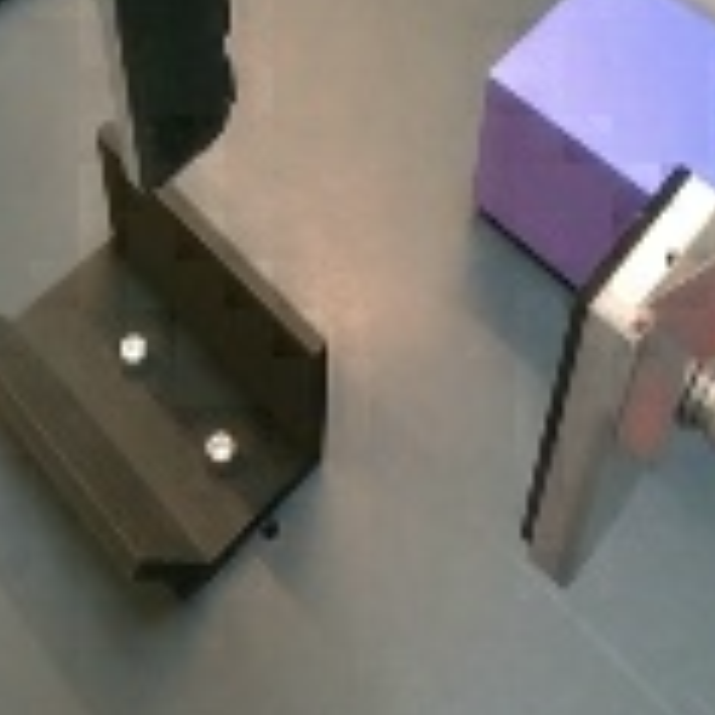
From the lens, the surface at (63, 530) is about 0.34 metres away.
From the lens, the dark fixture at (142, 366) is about 0.36 metres away.
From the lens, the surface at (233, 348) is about 0.35 metres away.
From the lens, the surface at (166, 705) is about 0.30 metres away.
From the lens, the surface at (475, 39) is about 0.49 metres away.
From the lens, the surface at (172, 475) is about 0.34 metres away.
